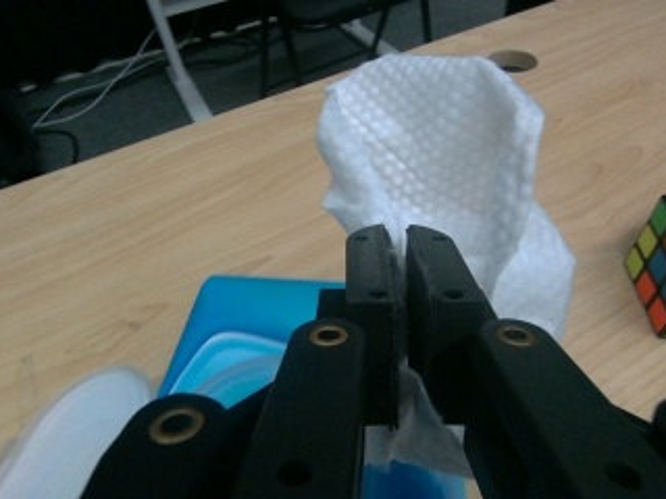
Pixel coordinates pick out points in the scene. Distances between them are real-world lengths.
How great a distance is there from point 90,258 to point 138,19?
188.9 cm

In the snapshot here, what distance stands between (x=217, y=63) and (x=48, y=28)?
24.01 inches

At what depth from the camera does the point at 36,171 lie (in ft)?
4.605

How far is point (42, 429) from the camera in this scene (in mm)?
174

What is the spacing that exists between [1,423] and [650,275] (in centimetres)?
36.2

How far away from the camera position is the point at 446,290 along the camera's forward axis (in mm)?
79

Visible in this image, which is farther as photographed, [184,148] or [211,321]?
[184,148]

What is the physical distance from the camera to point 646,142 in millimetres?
346

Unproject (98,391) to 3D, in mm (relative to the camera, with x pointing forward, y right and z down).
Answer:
(180, -91, 56)

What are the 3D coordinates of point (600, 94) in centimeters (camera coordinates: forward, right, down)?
(39.7, 24.4, -14.1)

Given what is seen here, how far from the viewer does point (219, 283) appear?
212 mm

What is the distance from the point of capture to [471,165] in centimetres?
12.1

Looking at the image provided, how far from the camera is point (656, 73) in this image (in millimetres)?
410

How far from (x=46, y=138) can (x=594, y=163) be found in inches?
69.73

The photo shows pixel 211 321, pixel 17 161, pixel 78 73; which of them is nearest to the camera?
pixel 211 321

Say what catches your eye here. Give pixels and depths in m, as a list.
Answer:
- blue pack [234, 333]: 0.188 m
- white wipe [444, 156]: 0.124 m

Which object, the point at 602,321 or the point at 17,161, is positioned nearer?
the point at 602,321

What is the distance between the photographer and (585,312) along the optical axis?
0.826 feet
